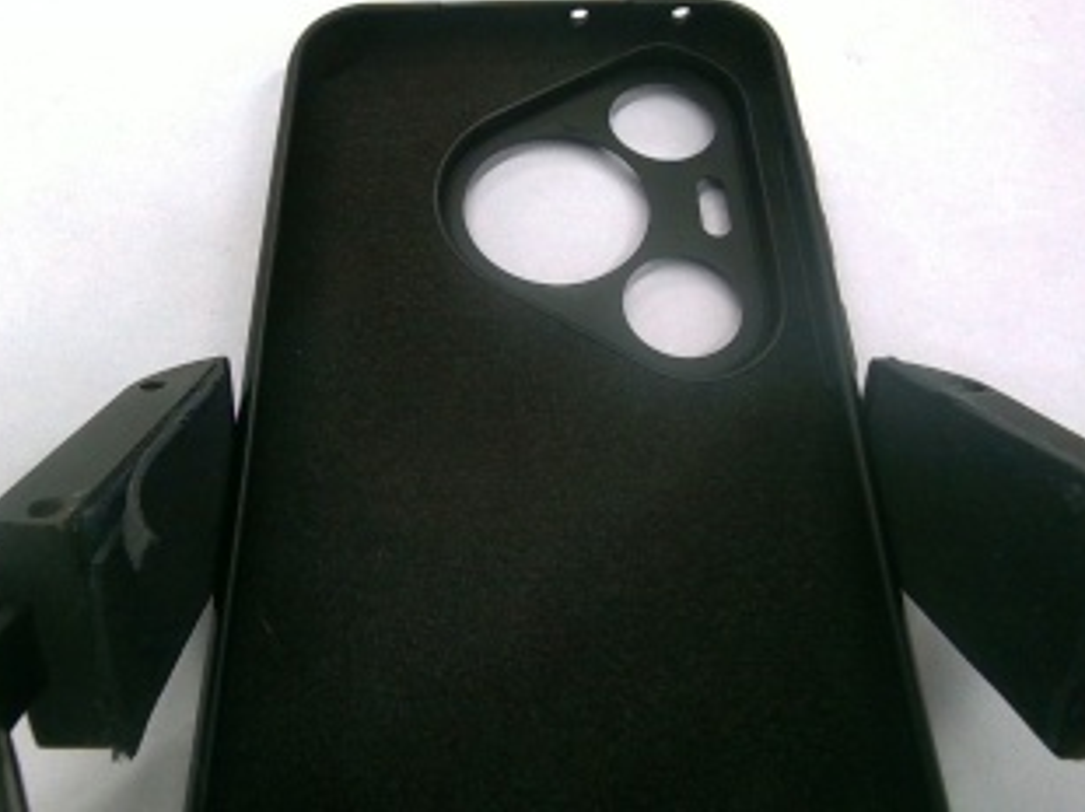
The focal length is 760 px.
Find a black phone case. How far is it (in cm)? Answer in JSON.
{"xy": [561, 610], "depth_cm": 8.2}
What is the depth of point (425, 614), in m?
0.082
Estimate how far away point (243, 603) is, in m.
0.082
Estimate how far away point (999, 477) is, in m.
0.069
